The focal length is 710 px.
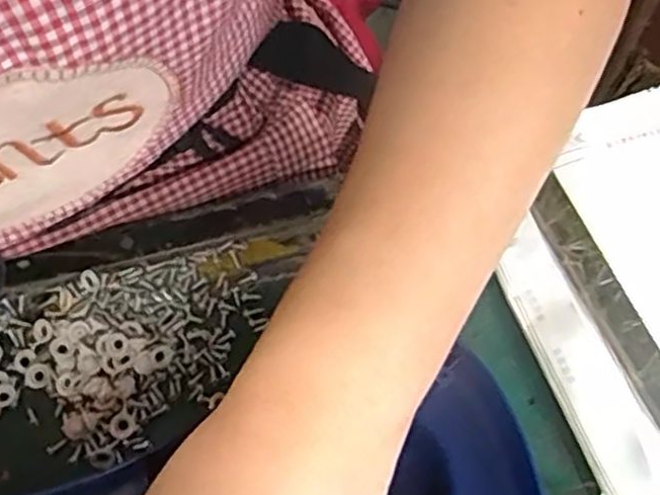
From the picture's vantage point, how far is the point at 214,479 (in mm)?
187

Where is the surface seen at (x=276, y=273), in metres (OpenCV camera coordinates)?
(-0.024, 0.012, 0.316)

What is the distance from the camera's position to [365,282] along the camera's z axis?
200 mm

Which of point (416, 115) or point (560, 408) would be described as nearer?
point (416, 115)

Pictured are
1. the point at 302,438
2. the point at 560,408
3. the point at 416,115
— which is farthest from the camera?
the point at 560,408

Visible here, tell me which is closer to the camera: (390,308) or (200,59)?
(390,308)

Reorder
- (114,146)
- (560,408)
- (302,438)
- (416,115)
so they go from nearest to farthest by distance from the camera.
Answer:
1. (302,438)
2. (416,115)
3. (114,146)
4. (560,408)

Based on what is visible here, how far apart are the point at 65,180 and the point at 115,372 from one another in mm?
87

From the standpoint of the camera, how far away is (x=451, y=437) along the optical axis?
26.4 centimetres

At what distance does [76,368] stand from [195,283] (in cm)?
6.0

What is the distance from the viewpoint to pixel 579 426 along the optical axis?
285mm

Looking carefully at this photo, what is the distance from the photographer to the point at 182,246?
31.6 cm

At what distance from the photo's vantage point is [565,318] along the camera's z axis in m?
0.296

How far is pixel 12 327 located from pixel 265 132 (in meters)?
0.143

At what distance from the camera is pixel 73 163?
0.794 ft

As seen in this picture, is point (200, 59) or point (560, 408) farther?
point (560, 408)

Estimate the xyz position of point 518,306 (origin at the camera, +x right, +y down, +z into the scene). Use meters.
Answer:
(0.080, 0.025, 0.304)

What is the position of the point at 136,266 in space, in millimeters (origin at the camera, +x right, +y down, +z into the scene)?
(-86, 8, 313)

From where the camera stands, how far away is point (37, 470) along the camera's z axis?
28.7 cm

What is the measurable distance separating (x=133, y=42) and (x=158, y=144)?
2.87 inches

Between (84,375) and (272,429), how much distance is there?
0.132 m

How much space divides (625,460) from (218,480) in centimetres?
17.0

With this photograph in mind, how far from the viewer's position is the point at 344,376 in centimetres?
19.4
